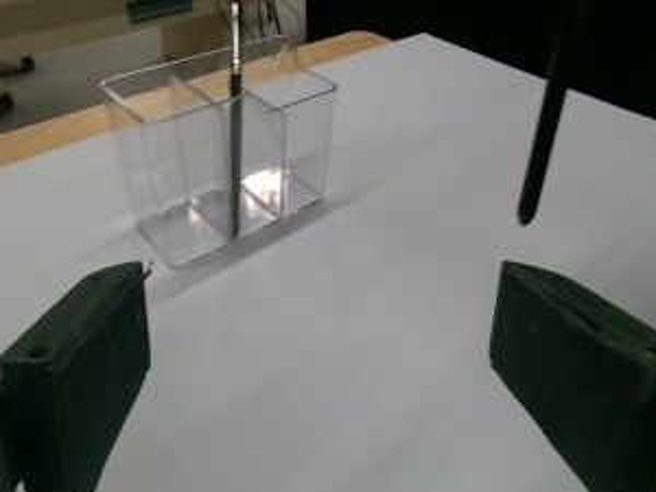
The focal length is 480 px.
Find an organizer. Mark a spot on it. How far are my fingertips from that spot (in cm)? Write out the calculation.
Where the fingertips would meet: at (315, 288), depth ≈ 11.2 cm
Organizer: at (191, 228), depth ≈ 28.1 cm
Forward = object depth - fingertip depth = 28.1 - 11.2 = 16.9 cm
Right of the fingertips ≈ -5.7 cm
Down from the fingertips ≈ -2.6 cm
Total distance = √(forward² + right² + down²) = √(16.9² + (-5.7)² + (-2.6)²) = 18.0 cm
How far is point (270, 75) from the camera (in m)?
0.32
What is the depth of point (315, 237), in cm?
31.8
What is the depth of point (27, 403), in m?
0.06
